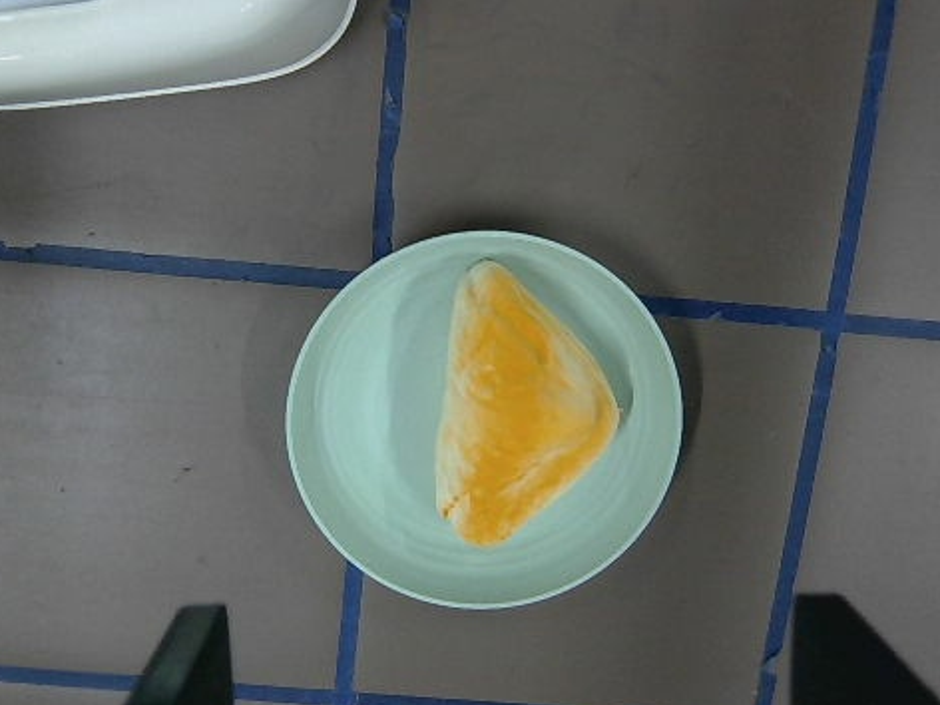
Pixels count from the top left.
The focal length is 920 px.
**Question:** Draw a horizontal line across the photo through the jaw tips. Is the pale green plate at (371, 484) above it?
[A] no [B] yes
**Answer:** [B]

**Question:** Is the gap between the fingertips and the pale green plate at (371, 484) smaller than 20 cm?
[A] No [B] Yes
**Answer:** [A]

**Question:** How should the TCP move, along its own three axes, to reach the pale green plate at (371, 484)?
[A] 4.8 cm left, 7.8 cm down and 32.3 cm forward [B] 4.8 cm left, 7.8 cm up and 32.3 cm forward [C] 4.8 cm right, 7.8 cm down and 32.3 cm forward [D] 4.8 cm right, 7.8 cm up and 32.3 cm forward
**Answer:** [A]

